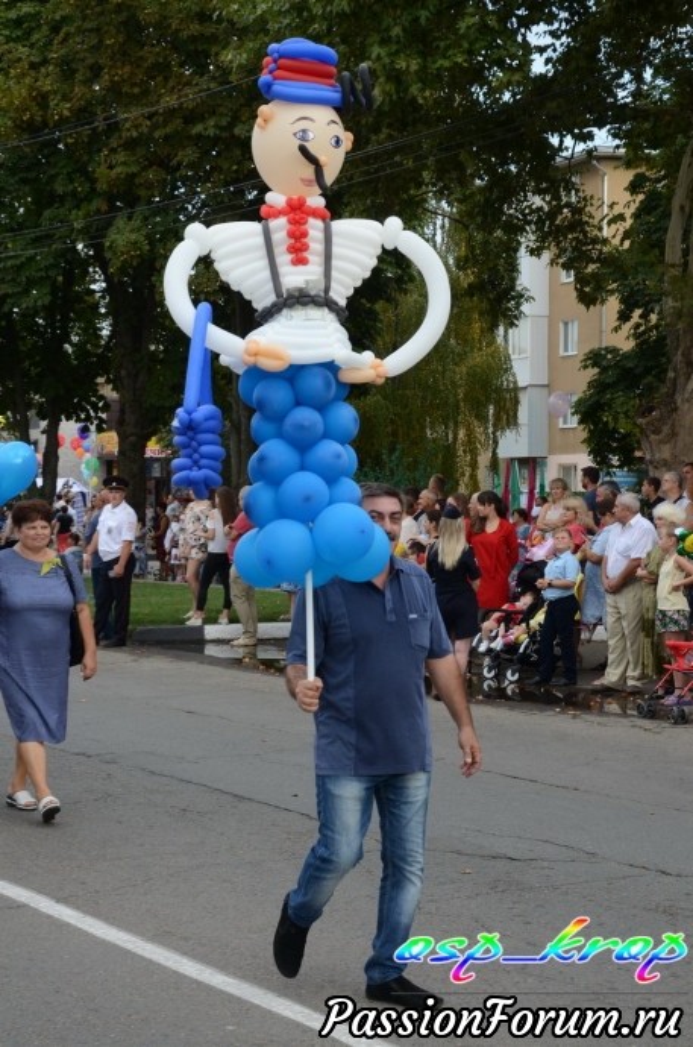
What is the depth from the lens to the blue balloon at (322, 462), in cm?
611.3
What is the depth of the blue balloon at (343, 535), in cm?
578.5
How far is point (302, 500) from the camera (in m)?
5.988
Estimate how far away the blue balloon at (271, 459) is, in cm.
609.0
